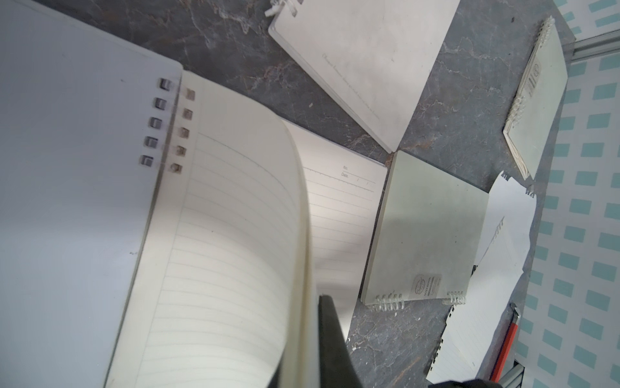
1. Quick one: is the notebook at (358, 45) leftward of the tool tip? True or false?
false
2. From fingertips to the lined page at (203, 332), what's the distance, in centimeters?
Distance is 9.5 centimeters.
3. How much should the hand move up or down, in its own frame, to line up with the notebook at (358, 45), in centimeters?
The TCP, moving up or down in the gripper's own frame to center on the notebook at (358, 45), needs to go 10.6 centimeters up.
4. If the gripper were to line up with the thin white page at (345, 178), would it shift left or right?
Going by the photo, right.
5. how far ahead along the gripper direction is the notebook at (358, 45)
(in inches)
Something like 6.0 inches.
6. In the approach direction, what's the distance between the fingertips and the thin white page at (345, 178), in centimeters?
Approximately 11.6 centimeters.
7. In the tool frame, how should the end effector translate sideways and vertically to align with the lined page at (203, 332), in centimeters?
You'd move 7.2 centimeters to the left and 5.5 centimeters down.
